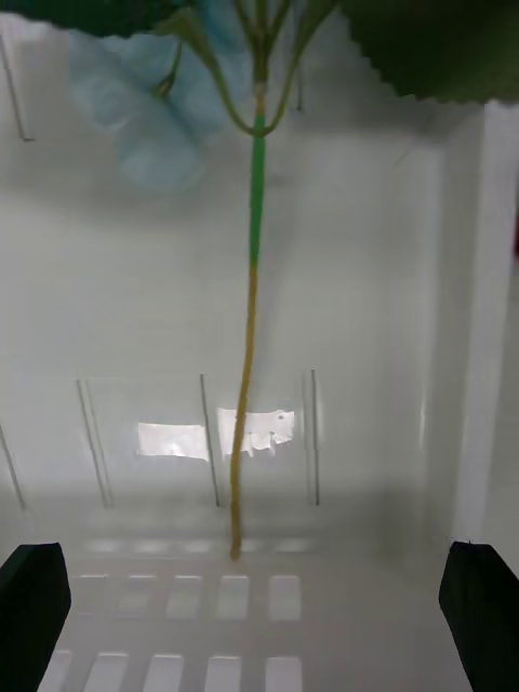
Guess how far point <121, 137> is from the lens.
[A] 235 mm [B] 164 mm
[B] 164 mm

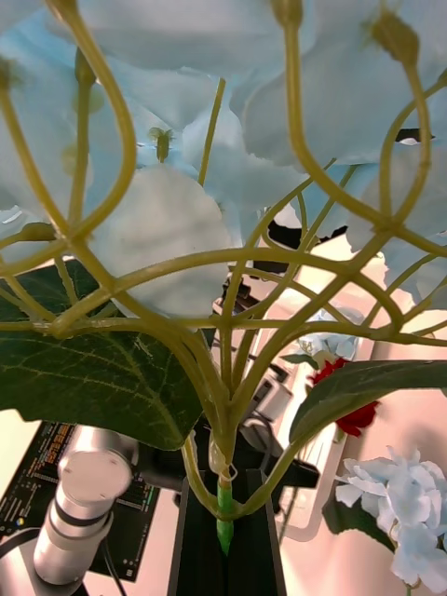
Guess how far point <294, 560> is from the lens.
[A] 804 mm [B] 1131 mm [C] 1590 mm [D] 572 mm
[D] 572 mm

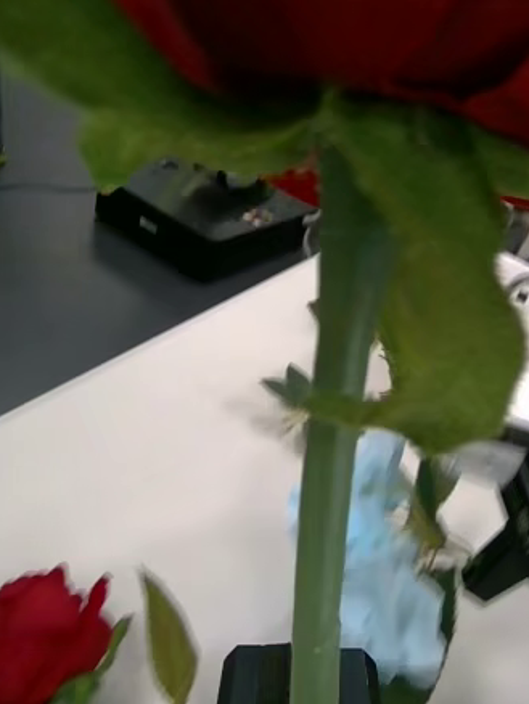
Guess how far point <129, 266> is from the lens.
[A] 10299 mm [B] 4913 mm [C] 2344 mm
[C] 2344 mm

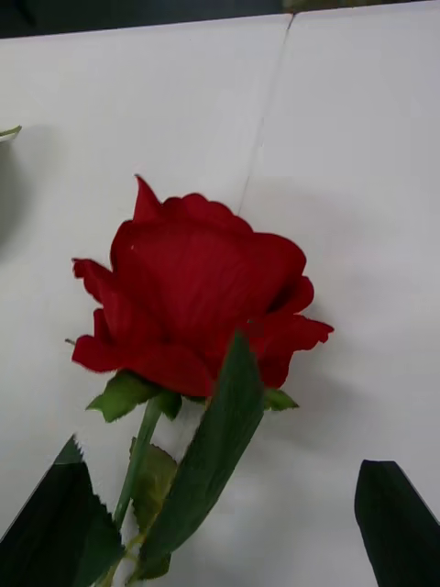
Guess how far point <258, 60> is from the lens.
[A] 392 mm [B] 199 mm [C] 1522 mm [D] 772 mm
[B] 199 mm

